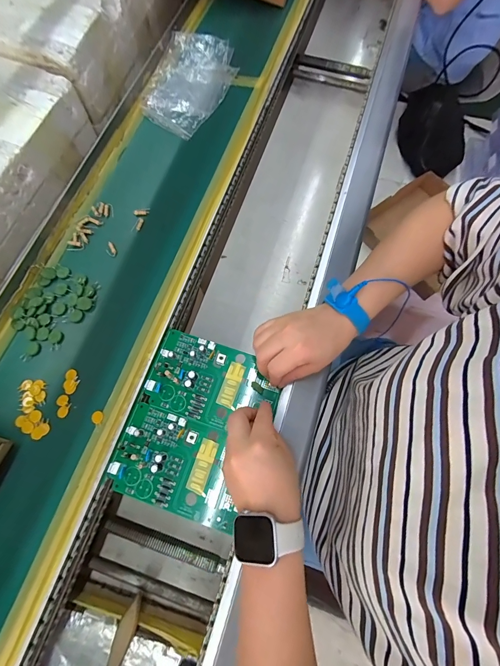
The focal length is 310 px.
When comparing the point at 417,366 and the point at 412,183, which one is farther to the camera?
the point at 412,183

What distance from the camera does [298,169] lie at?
59.8 centimetres

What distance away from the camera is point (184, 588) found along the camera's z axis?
1.251 feet

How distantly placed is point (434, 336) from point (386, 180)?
62.0 cm

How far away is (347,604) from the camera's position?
0.259m

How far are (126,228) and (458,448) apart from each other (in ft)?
1.489

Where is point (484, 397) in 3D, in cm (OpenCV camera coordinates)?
(16.0, 4.4, 20.9)

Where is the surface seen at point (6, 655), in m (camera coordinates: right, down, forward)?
(-0.223, 0.296, 0.280)

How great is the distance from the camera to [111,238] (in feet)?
1.412

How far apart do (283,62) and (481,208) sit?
456 mm

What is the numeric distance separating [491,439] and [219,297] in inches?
15.69

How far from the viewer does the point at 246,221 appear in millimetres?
551

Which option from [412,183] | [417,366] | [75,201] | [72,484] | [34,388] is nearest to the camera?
[417,366]

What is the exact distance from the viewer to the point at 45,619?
0.993 ft

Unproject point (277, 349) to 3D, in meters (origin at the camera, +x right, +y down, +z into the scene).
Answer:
(0.029, 0.018, 0.326)

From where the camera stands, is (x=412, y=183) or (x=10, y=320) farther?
(x=412, y=183)

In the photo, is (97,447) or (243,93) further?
(243,93)

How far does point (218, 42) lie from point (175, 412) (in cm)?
60.6

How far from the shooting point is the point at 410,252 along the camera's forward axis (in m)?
0.361

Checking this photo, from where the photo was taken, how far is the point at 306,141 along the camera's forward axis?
62.5cm

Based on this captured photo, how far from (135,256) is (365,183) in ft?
1.159

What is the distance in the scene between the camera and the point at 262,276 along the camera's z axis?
531 millimetres

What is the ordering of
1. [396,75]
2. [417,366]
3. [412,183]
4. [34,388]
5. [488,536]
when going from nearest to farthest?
[488,536]
[417,366]
[34,388]
[396,75]
[412,183]
